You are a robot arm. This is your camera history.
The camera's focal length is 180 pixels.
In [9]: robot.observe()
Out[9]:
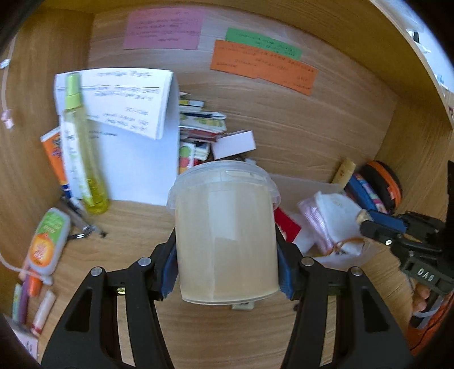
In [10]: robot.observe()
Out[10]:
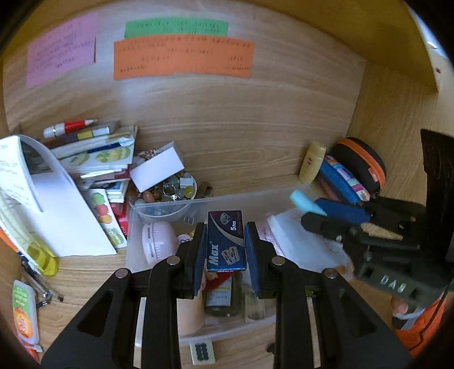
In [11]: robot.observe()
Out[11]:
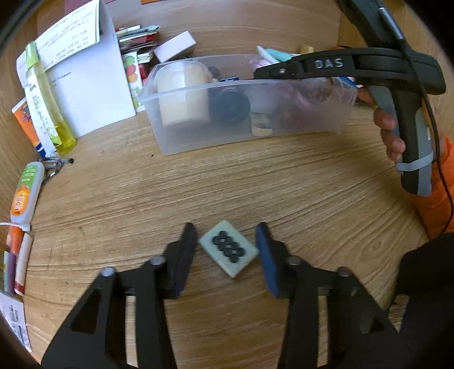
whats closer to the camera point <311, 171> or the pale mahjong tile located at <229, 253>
The pale mahjong tile located at <229, 253>.
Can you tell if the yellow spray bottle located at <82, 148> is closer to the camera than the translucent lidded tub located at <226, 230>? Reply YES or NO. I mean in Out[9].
NO.
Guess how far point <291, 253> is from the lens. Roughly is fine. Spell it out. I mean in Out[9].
Eight centimetres.
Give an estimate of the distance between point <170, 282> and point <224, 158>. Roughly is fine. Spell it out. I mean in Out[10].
Twenty-eight centimetres.
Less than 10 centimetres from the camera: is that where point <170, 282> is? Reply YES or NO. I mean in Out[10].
YES.
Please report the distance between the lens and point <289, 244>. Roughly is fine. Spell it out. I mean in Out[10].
Sixteen centimetres.
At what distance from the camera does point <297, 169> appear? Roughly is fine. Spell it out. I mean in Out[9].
Forty-two centimetres.
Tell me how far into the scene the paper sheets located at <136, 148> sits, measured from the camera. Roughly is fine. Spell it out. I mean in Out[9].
Twenty-two centimetres.
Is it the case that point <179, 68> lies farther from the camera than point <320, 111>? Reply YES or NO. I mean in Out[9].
NO.
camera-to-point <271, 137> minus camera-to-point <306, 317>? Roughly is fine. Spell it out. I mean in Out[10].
Twenty-nine centimetres.
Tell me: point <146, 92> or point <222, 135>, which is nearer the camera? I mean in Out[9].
Point <146, 92>.
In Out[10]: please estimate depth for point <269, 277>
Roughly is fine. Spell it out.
Seven centimetres.
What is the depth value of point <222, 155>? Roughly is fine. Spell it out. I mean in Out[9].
Twenty-nine centimetres.
